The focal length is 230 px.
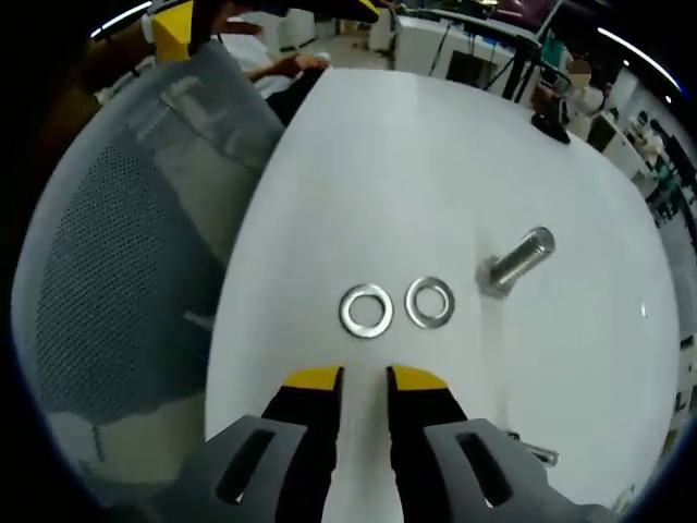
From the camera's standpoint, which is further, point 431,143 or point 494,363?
point 431,143

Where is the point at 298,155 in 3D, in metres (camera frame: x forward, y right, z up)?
(0.214, -0.059, 0.114)

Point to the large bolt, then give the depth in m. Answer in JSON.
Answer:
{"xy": [522, 258], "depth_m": 0.114}

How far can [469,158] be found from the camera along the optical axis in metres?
0.218

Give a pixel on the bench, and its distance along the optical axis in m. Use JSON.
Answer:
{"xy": [436, 143], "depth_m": 0.226}

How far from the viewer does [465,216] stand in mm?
183

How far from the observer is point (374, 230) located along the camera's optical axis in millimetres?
175

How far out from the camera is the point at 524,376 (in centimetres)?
12.6

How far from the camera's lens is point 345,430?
117 millimetres

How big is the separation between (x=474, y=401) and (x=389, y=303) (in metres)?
0.093

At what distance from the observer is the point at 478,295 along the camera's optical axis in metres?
0.153

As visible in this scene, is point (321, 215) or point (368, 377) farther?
point (321, 215)

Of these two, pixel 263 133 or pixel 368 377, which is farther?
pixel 263 133

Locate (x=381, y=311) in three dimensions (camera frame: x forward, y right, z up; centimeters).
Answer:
(15.0, 1.6, -3.0)

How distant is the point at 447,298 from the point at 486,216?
92 mm

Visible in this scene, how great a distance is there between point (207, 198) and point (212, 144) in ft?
0.195

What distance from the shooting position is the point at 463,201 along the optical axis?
0.623 ft

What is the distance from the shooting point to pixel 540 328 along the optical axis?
0.140 meters

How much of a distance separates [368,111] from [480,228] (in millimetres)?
206
